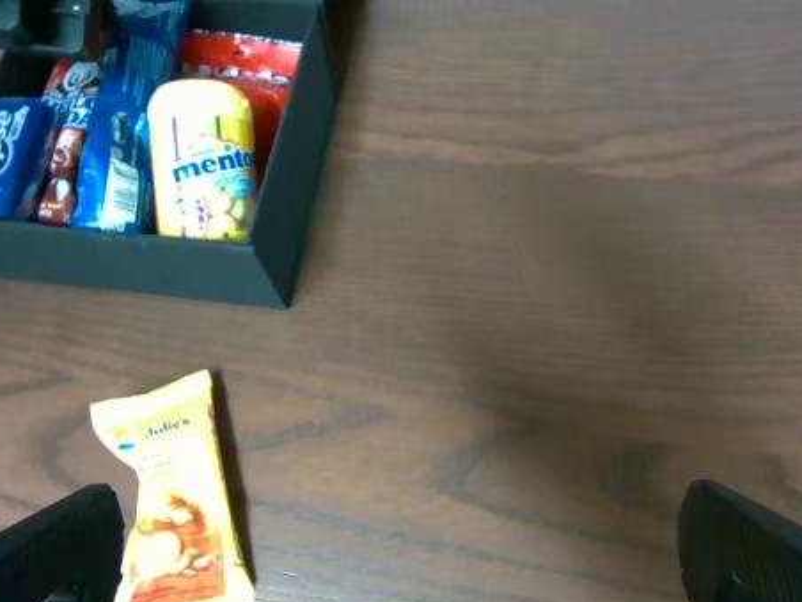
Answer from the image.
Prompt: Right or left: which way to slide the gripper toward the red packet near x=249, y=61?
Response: left

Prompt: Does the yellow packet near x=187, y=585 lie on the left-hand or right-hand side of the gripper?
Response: left

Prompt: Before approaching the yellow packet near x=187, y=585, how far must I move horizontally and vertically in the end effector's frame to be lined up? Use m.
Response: 0.101 meters to the left, 0.164 meters down

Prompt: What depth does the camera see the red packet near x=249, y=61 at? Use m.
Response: ~0.382 meters

